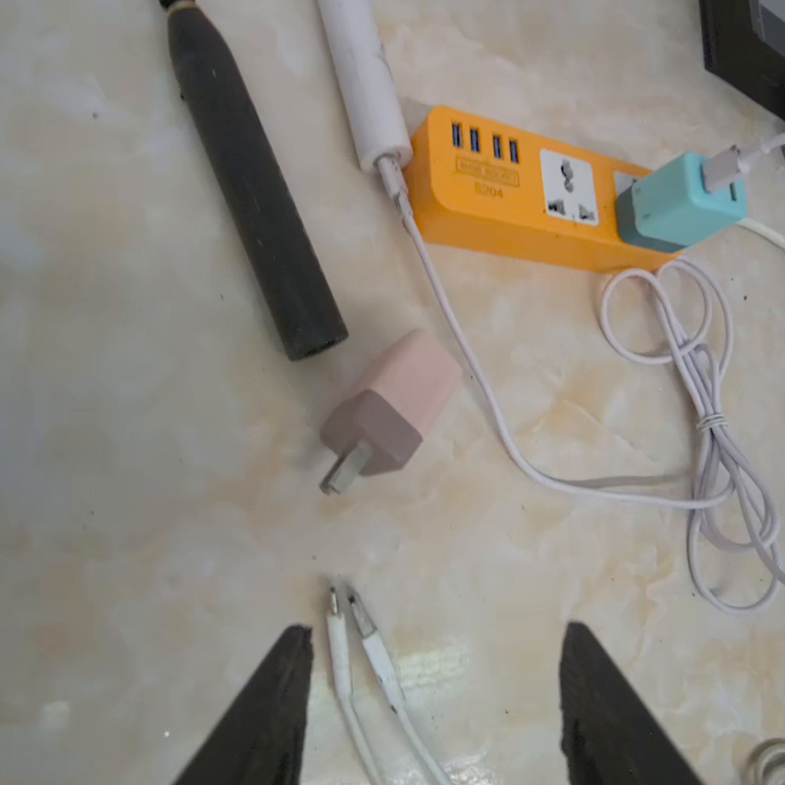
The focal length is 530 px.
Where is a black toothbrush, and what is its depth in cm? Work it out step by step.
Location: (281, 253)
Edges: (200, 136), (256, 113)
Size in pixels = √((256 - 200)² + (136 - 113)²) = 61 px
Physical size ≈ 2.2 cm
Distance from the camera = focal length × physical size / size in pixels = 530 × 2.2 / 61 = 19.1 cm
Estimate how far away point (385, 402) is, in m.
0.178
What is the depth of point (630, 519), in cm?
27.2
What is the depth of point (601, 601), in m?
0.252
